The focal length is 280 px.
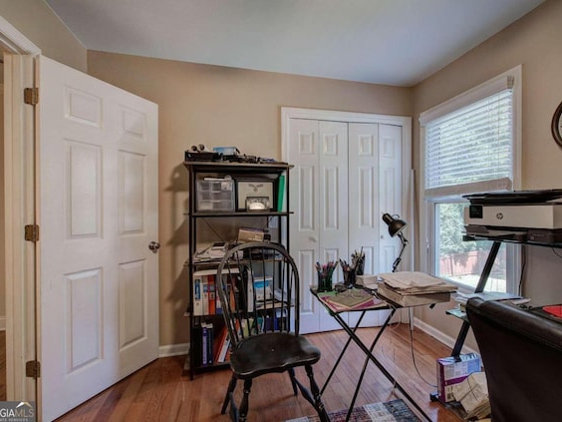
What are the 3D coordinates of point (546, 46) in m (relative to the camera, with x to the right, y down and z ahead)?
(1.64, -1.01, 1.63)

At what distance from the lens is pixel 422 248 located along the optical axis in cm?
271

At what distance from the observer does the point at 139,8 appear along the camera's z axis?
5.86 feet

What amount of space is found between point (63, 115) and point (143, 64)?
93cm

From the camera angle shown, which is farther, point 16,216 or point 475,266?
point 475,266

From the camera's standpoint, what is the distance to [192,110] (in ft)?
7.96

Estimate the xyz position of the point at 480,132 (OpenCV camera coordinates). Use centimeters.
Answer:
(157, -62, 209)

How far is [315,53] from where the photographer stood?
2253mm

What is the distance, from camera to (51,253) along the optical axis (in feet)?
5.42

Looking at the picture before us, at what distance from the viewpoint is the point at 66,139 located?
1719 millimetres

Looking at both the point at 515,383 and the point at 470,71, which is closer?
the point at 515,383

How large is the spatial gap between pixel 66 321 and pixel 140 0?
1993mm

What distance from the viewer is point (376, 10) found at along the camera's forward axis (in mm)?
1743

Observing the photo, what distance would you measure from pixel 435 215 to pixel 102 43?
3204mm

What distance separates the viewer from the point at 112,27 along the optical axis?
1.99 meters

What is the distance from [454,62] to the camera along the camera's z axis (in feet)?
7.60

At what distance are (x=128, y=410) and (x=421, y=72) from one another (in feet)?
11.4

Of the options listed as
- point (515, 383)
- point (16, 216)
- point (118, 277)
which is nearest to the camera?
point (515, 383)

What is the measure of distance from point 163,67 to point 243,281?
1908 mm

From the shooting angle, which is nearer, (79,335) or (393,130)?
(79,335)

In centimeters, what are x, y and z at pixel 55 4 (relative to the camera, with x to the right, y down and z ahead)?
(-140, -128, 177)

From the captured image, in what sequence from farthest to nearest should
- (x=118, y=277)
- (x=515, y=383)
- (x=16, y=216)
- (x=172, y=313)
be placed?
1. (x=172, y=313)
2. (x=118, y=277)
3. (x=16, y=216)
4. (x=515, y=383)

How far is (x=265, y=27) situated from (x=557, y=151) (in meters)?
2.02
